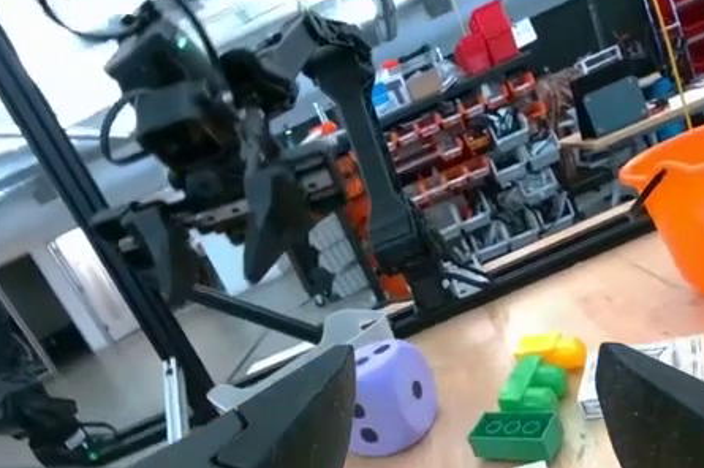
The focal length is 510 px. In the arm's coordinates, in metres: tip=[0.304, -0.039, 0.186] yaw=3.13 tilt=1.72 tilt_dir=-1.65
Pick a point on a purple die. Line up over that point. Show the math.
Purple die: pixel (393, 397)
Where the gripper would land: below the image
Offset right in the image ≈ -0.093 m
Offset up in the image ≈ 0.304 m
Image right, in the arm's axes = (cos(yaw), sin(yaw)) = (cos(3.13), sin(3.13)) = (-1.000, 0.012)
Image up, in the arm's axes = (-sin(yaw), cos(yaw)) = (-0.012, -1.000)
Move = offset right × image right + offset up × image up = -0.093 × (-1.000, 0.012) + 0.304 × (-0.012, -1.000) = (0.089, -0.305) m
Goal = tip + move = (0.304, -0.039) + (0.089, -0.305) = (0.393, -0.344) m
Distance to move = √(0.089² + (-0.305)²) = 0.318 m
Lined up already (within 0.02 m)? 0.318 ≥ 0.02, so no
